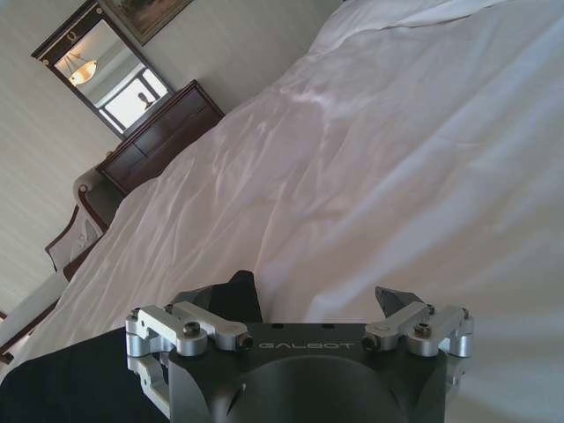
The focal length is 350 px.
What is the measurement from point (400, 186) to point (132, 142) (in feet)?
9.97

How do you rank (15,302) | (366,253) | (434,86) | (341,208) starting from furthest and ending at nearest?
(15,302) → (434,86) → (341,208) → (366,253)

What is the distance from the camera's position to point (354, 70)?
2.215 ft

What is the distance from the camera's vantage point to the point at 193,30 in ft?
10.42

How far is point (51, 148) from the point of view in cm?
329.5

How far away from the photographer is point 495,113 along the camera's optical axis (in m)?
0.30

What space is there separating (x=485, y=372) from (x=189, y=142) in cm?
308.8

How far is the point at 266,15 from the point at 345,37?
2626mm

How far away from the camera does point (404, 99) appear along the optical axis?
43.7 centimetres

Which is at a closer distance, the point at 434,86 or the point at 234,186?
the point at 434,86

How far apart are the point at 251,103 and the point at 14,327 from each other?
3.13 meters

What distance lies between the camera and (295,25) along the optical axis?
3.30m

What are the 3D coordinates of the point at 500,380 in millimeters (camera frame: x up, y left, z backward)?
(-83, -112, -173)

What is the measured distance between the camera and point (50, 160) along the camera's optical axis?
333.3cm

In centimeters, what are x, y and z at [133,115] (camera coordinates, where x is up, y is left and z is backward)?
(95.0, 139.2, -330.9)

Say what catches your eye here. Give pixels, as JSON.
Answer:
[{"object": "black shirt", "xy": [80, 380]}]

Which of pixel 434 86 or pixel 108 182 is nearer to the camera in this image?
pixel 434 86

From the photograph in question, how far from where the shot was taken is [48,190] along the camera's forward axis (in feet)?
11.22
